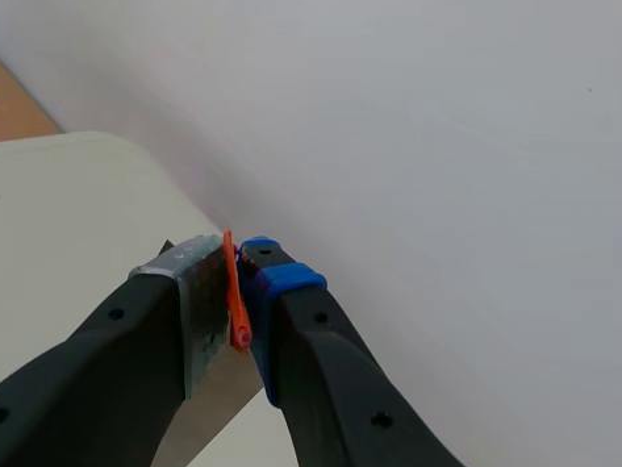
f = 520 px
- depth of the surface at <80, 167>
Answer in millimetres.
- About 551 millimetres.
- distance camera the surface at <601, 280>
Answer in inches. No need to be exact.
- About 22 inches.
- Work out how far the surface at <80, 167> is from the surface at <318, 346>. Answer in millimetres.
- About 542 millimetres.
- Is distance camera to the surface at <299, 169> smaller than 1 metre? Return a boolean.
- True
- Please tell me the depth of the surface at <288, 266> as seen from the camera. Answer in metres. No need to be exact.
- About 0.11 metres.
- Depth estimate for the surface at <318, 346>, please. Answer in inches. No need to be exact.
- About 3 inches.
